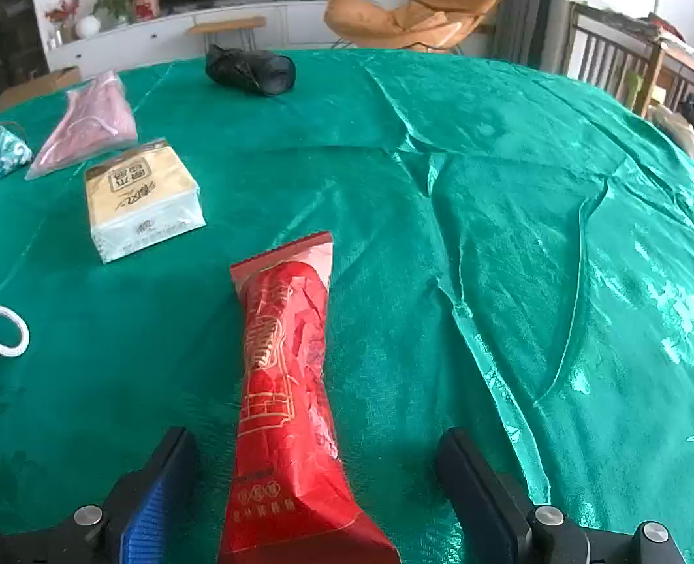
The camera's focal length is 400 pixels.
The camera sees the spot at (x=328, y=365) at a depth of 13 centimeters.
The camera is separated from the spot at (x=539, y=475) by 11 centimeters.
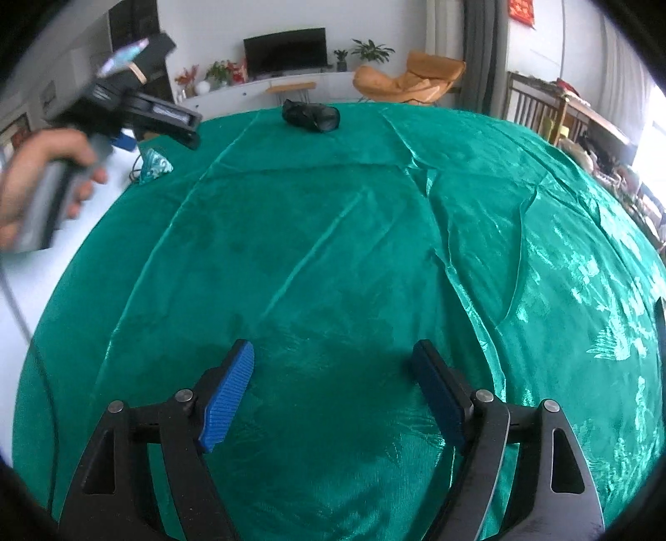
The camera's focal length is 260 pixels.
The camera sees the spot at (x=506, y=235) at a depth of 17 centimeters.
The camera is separated from the spot at (x=200, y=318) by 13 centimeters.
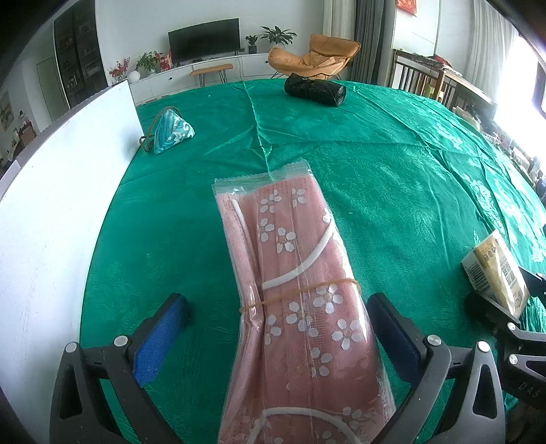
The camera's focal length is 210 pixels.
The camera sees the spot at (x=450, y=249) at a depth of 13 centimeters.
The camera is separated from the spot at (x=294, y=369) by 7 centimeters.
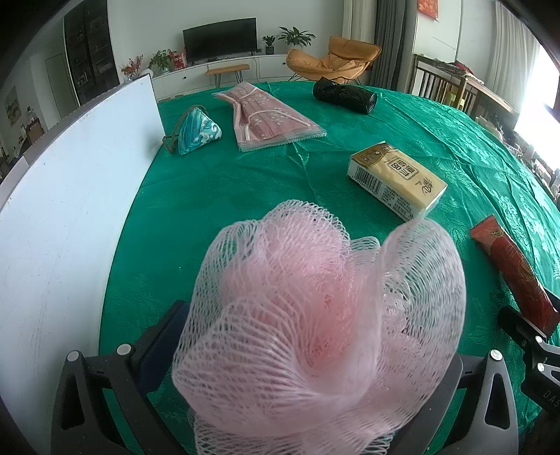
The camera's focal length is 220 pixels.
The camera sees the spot at (x=423, y=109) at a depth of 35 centimeters.
The camera is separated from the spot at (x=116, y=285) by 12 centimeters.
